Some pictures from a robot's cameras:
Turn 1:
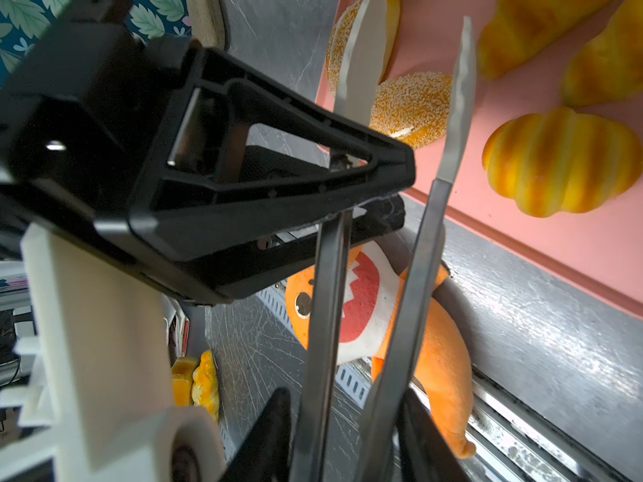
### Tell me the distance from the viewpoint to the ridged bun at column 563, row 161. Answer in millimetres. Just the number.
174

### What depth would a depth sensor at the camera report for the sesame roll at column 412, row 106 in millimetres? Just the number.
238

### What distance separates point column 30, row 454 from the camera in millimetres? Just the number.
69

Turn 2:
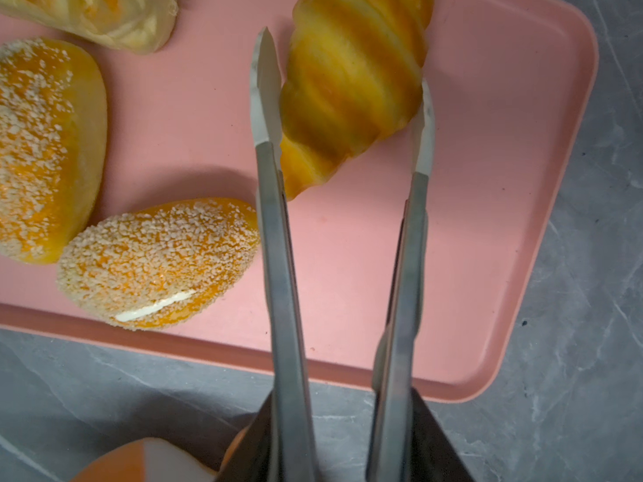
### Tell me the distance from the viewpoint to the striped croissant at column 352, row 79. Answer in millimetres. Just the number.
144

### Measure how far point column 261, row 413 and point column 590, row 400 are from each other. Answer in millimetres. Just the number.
315

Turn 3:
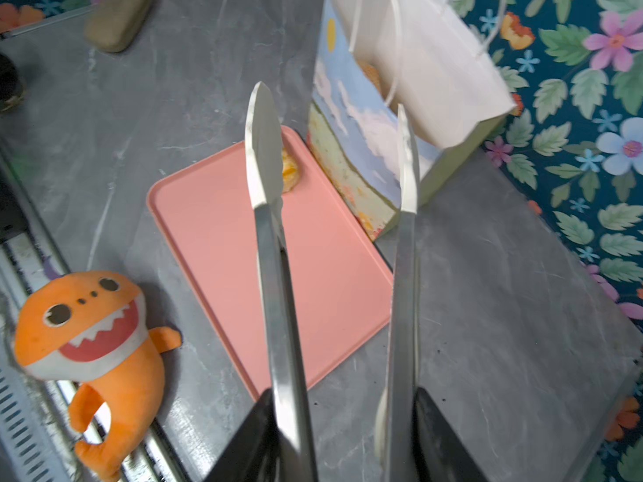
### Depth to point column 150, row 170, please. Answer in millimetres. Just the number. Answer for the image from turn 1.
84

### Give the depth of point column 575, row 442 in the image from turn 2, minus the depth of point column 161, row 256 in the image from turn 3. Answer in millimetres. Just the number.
-221

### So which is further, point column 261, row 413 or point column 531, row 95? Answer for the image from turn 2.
point column 531, row 95

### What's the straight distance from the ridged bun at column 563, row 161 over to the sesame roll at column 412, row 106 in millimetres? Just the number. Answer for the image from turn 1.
115

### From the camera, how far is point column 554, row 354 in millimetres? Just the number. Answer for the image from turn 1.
227

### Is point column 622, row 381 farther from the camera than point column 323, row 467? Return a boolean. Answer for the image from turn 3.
true

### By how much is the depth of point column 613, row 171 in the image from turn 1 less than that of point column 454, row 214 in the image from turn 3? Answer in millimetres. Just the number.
383

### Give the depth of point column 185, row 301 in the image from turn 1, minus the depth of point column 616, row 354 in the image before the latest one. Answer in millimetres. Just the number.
-104

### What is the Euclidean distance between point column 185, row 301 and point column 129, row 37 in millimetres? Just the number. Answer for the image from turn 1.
93

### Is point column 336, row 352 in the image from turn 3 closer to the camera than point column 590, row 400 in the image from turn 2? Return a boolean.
false

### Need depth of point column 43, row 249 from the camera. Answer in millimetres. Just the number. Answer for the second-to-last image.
170

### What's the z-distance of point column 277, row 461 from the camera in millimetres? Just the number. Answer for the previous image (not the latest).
66

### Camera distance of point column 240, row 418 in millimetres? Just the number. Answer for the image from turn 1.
625

